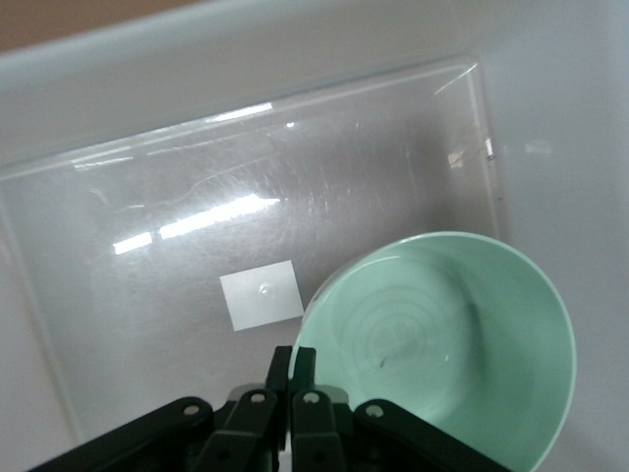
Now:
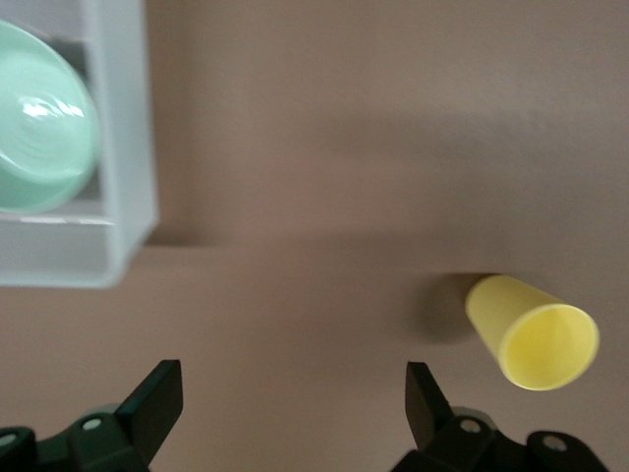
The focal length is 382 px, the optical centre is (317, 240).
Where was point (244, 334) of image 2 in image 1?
out of view
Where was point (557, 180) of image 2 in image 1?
out of view
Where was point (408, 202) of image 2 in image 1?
out of view
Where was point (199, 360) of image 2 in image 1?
out of view
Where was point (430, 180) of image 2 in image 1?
out of view
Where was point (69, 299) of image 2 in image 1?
out of view
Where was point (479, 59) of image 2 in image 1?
out of view
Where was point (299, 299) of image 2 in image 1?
out of view
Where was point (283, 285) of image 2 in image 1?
out of view
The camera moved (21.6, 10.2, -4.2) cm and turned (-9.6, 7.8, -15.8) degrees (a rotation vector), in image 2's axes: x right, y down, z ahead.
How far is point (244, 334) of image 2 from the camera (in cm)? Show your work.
Same point in image 1: out of view, so can't triangulate
Estimated depth ≈ 35.6 cm
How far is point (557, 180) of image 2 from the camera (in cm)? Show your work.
Same point in image 1: out of view, so can't triangulate
Estimated depth ≈ 33.3 cm
